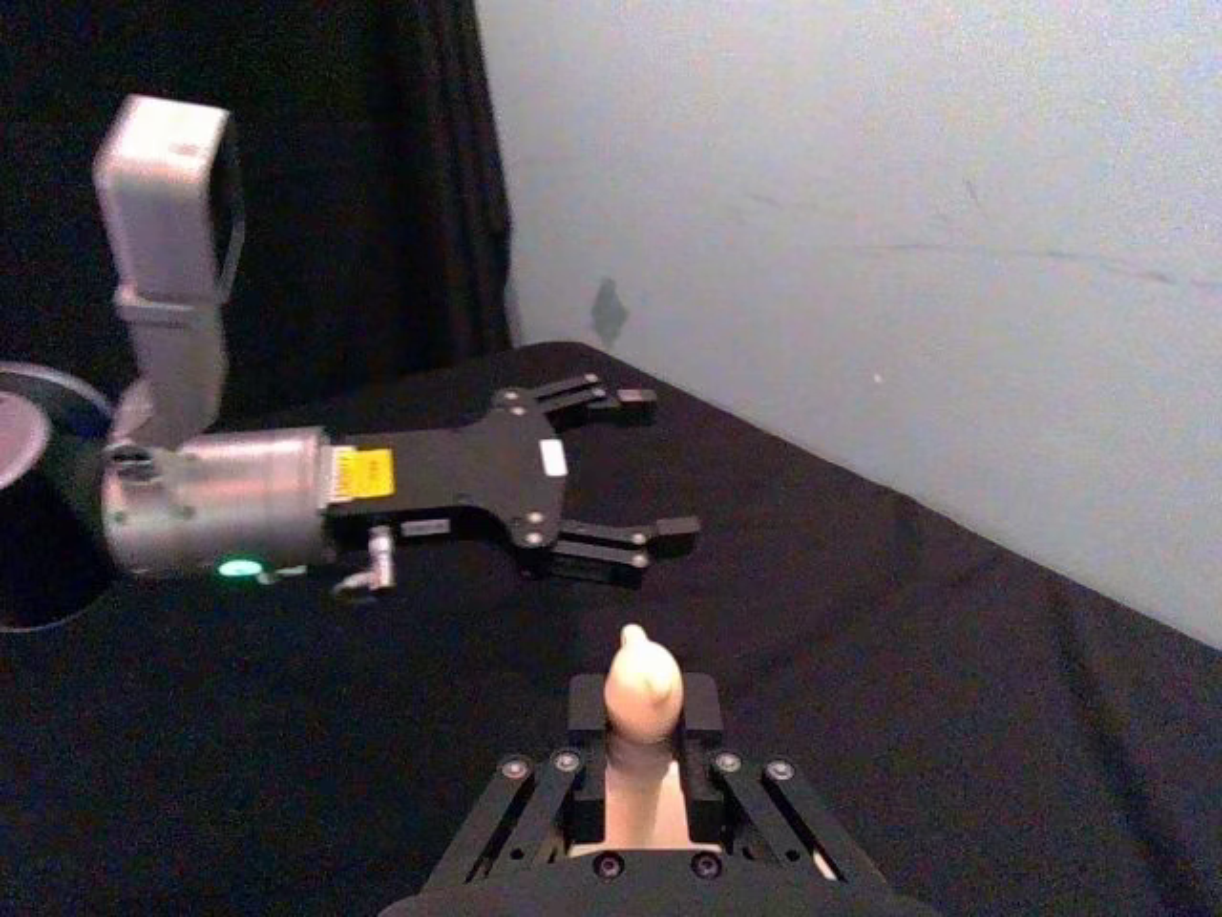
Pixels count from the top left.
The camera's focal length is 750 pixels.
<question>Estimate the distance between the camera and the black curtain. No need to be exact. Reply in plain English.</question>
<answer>The z-distance from the camera to the black curtain is 862 millimeters.</answer>
